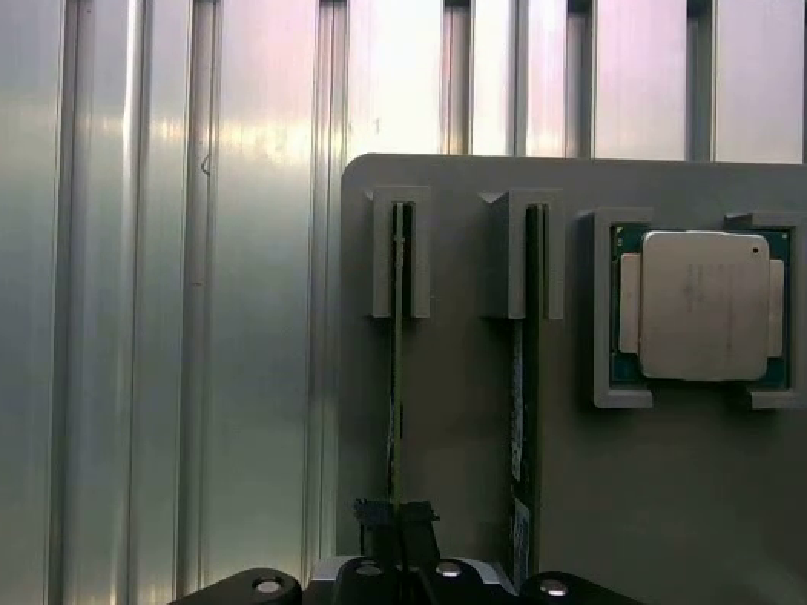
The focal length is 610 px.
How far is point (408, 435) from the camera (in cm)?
18.1
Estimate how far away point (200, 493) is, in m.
0.188
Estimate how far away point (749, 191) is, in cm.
18.9
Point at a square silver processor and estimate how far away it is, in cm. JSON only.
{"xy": [706, 320], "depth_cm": 17.2}
